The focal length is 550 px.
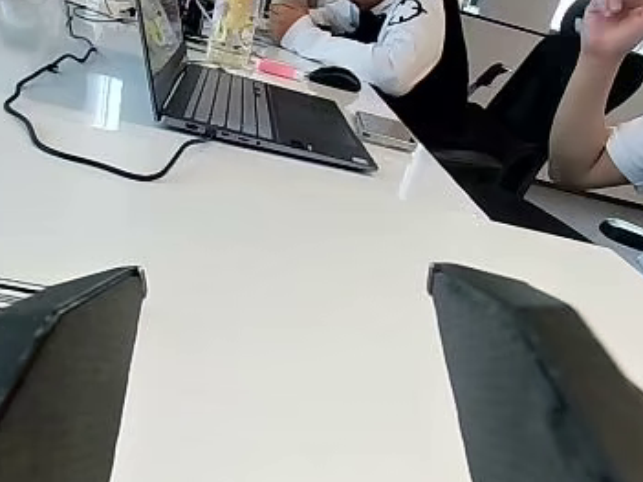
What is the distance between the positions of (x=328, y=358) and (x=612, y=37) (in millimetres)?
762

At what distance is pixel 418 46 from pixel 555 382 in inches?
56.81

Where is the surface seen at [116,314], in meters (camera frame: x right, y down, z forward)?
(-0.034, 0.012, 0.089)

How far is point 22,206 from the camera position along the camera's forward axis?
35.6 cm

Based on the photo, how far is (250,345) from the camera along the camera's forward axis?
30.0 centimetres

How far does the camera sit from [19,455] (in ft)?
0.194

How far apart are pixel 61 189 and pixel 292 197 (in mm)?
195

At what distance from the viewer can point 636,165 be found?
94.8cm

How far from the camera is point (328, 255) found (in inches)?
16.55

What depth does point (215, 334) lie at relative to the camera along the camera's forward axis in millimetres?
299

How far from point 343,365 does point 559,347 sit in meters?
0.246

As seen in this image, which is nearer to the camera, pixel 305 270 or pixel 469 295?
pixel 469 295

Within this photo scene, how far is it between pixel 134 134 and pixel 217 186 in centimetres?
12.2

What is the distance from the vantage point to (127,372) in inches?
3.74

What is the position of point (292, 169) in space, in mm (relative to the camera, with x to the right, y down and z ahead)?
(-31, -73, 569)

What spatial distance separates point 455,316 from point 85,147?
1.483 ft

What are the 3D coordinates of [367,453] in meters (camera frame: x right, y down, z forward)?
(0.021, 0.097, 0.255)

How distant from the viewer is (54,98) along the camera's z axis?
1.863 feet

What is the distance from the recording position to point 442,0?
5.014ft
